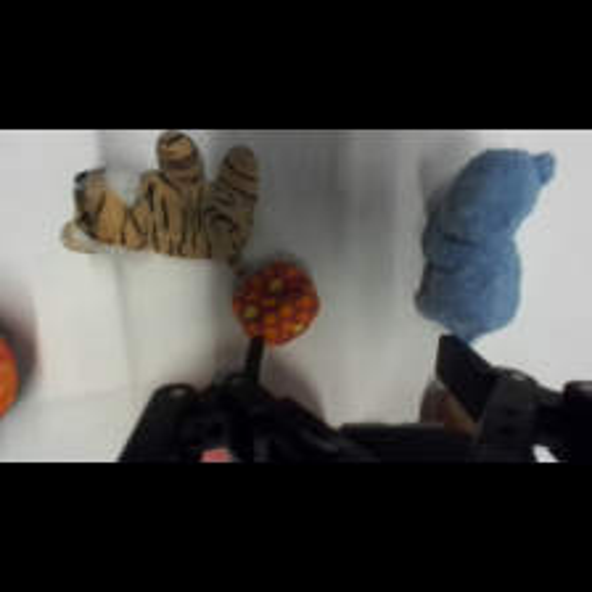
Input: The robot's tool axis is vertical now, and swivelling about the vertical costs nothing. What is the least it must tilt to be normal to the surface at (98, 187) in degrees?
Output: 2
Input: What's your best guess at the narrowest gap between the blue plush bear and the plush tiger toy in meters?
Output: 0.14
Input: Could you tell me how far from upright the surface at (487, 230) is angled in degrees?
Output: 41
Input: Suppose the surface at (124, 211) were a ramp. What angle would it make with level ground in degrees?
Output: 47
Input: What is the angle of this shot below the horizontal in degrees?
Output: 79
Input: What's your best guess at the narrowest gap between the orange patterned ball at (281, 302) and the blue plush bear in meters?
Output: 0.10
